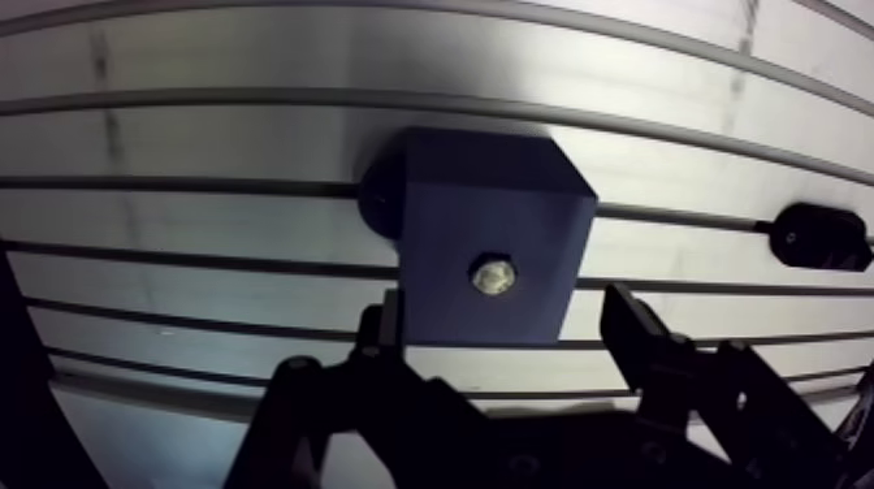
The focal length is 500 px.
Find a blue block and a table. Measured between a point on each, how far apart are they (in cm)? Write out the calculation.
Blue block: at (488, 221), depth ~ 18.9 cm
Table: at (195, 142), depth ~ 23.9 cm
Offset across the image ~ 15.0 cm
Depth offset = 23.9 - 18.9 = 5.0 cm
Distance = sqrt(offset across the image**2 + depth offset**2) = sqrt(15.0**2 + 5.0**2) = 15.8 cm
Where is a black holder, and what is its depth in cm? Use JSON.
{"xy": [818, 237], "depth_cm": 25.5}
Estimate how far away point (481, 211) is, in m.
0.19
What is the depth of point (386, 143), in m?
0.24
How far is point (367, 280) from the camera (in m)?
0.29
